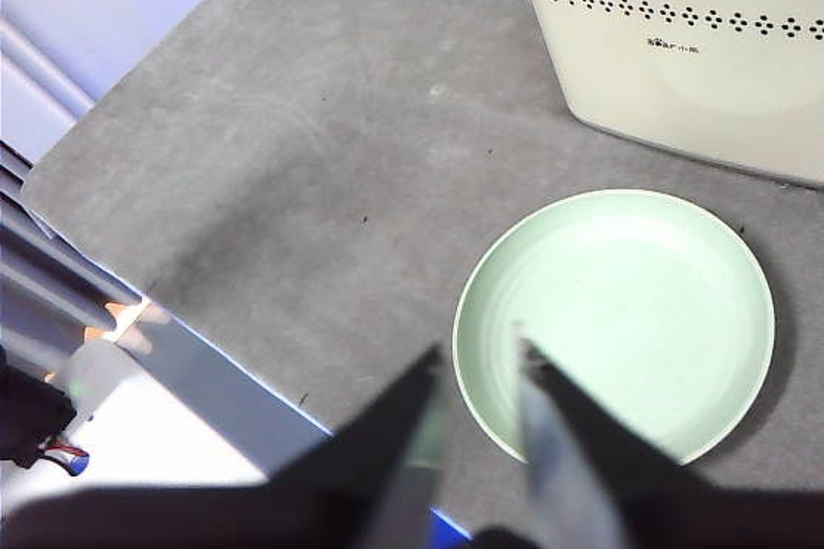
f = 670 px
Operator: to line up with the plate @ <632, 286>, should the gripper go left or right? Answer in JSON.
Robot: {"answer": "right"}
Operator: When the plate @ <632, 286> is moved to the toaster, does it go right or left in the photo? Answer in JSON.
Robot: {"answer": "right"}
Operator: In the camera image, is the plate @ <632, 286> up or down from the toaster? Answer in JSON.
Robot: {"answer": "down"}
